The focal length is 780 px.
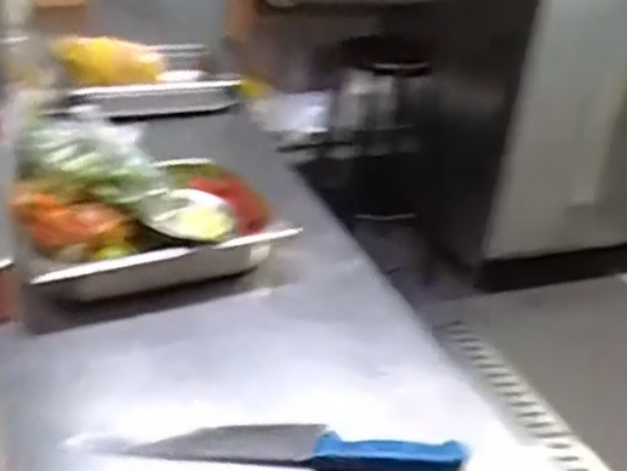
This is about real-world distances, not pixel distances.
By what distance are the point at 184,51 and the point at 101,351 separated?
95.8cm

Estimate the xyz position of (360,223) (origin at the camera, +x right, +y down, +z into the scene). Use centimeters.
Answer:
(14.5, -3.5, 241.4)

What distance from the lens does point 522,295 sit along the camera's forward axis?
2.67m

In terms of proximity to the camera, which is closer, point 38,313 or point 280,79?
point 38,313

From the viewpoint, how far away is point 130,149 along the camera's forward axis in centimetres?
102.0

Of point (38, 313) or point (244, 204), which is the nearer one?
point (38, 313)

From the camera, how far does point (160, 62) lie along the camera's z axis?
1532mm

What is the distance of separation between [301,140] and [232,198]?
1497 mm

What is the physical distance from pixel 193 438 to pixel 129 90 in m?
0.85

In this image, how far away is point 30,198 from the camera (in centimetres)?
88.5

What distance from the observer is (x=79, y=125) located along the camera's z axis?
3.282ft

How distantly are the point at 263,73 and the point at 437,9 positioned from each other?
2.122ft

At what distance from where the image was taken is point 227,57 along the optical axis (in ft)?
7.03

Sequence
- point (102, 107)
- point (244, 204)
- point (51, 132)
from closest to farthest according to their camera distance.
point (51, 132), point (244, 204), point (102, 107)

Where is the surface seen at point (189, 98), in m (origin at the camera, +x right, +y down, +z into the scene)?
(-0.229, -0.252, 1.438)

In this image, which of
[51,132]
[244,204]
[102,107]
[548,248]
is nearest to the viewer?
[51,132]

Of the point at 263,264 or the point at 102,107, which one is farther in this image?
the point at 102,107

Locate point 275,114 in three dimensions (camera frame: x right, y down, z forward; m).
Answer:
(-0.129, -0.414, 2.681)

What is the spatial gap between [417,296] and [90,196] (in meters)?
1.56

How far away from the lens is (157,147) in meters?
1.49

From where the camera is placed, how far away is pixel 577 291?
270.0 centimetres

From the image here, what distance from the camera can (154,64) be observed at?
152.3 centimetres

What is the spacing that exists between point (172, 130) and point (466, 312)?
1.35m
